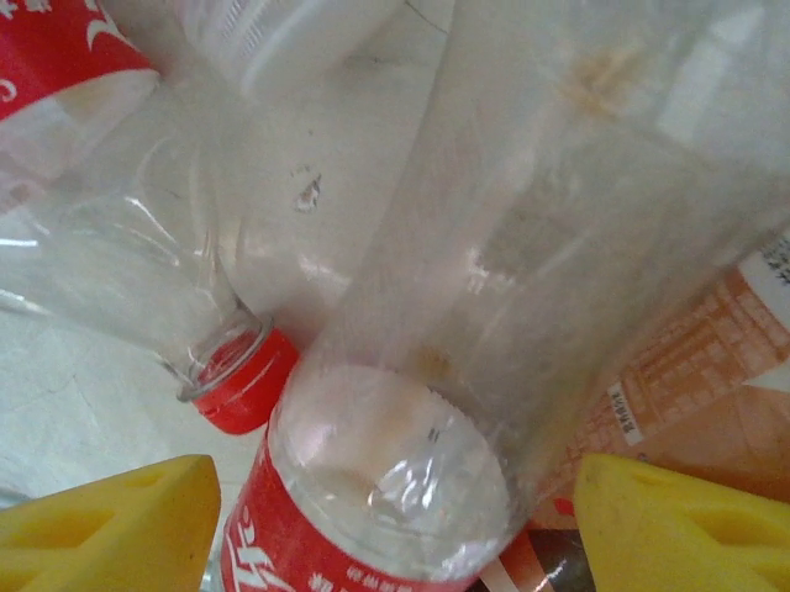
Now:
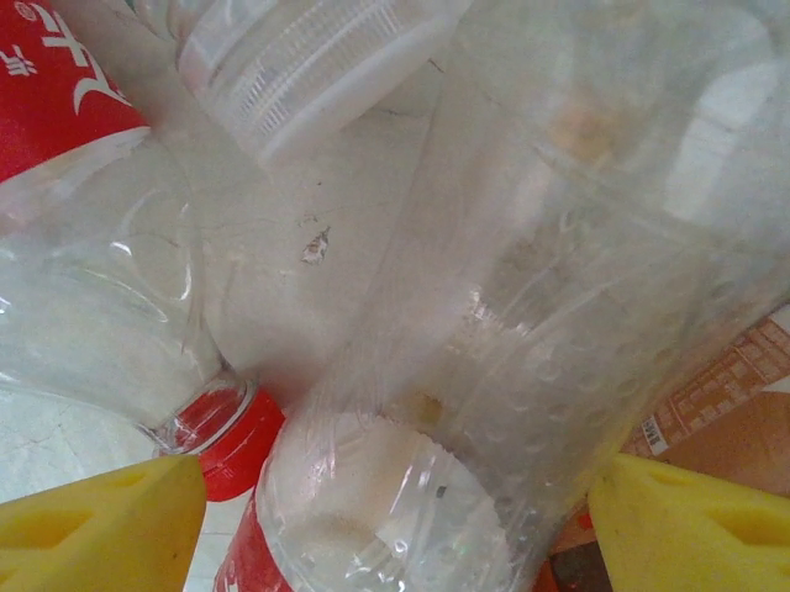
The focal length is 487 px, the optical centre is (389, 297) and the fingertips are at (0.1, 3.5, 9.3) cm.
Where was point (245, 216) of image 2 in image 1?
[241, 164]
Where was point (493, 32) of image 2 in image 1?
out of view
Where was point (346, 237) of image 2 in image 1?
[337, 186]
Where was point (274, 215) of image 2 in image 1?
[269, 164]
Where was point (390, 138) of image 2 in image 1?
[376, 86]
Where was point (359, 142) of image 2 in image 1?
[347, 90]
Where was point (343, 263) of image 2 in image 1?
[335, 212]
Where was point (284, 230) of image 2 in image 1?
[278, 179]
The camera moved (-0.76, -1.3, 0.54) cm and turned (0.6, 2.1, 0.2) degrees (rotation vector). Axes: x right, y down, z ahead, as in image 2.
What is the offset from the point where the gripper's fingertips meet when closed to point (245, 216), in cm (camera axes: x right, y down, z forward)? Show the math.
Match in image 1: (241, 164)
Lens distortion: small
Corrected for the turn = (241, 164) rotated by (-0.6, -2.1, -0.2) degrees = (221, 168)
Shift in y = 168 - 216 = -48 px
Pixels from centre = 168 - 297 = -129 px
Depth = (focal length * move down - pixels from centre * move ahead) / shift = (487 * (-1.3) - (-129) * 0.54) / (-48) = (-633.1 - (-69.66)) / (-48) = -563.44 / (-48) = 11.7 cm
Right of the camera = (x - centre x) * depth / focal length = (245 - 389) * 11.7 / 487 = -3.5 cm
Down from the camera = (y - centre y) * depth / focal length = (216 - 297) * 11.7 / 487 = -1.9 cm
From the fingertips = (right, down, depth) - fingertips = (-3.5, -1.9, 11.7) - (0.1, 3.5, 9.3) = (-3.6, -5.4, 2.4) cm
Is that point where the fingertips would close? no
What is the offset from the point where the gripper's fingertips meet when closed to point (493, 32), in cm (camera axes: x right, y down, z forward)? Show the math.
Match in image 1: out of view, so can't triangulate
Estimated depth ~ 9.7 cm
Right of the camera = (x - centre x) * depth / focal length = (493 - 389) * 9.7 / 487 = 2.1 cm
Down from the camera = (y - centre y) * depth / focal length = (32 - 297) * 9.7 / 487 = -5.3 cm
From the fingertips = (right, down, depth) - fingertips = (2.1, -5.3, 9.7) - (0.1, 3.5, 9.3) = (2.0, -8.8, 0.4) cm
Is that point where the fingertips would close? no
